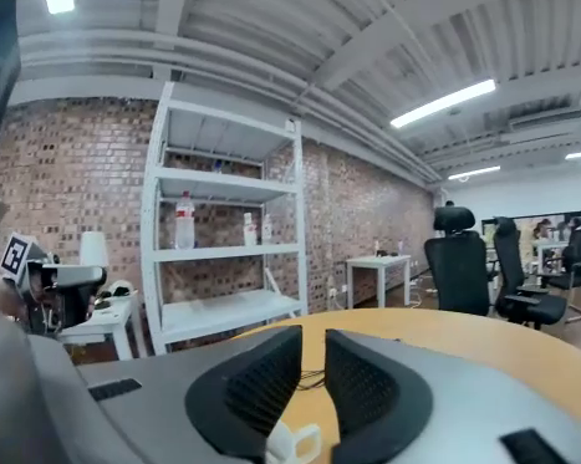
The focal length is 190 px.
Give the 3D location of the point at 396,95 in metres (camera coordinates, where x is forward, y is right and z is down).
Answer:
(1.877, 1.297, -1.797)

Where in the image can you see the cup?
[288,458]

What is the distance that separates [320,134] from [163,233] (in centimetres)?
201.0

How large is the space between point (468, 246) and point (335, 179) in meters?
1.75

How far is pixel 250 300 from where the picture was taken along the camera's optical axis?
137.5 cm

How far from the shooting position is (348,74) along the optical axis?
1.47 meters

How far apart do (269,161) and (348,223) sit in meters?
1.30

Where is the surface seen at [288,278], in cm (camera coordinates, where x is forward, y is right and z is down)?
(191.7, -3.1, 47.6)

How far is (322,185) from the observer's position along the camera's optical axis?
222.1cm

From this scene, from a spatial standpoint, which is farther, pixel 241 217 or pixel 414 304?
pixel 414 304

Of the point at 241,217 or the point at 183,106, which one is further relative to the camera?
the point at 241,217

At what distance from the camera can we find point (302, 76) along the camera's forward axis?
1.76 meters

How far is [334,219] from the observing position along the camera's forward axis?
90.01 inches

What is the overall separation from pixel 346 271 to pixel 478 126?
331.6 cm

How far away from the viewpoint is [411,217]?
11.257ft

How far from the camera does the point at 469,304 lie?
30.67 inches

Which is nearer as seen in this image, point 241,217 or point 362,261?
point 241,217

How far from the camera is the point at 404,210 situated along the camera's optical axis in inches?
129.65
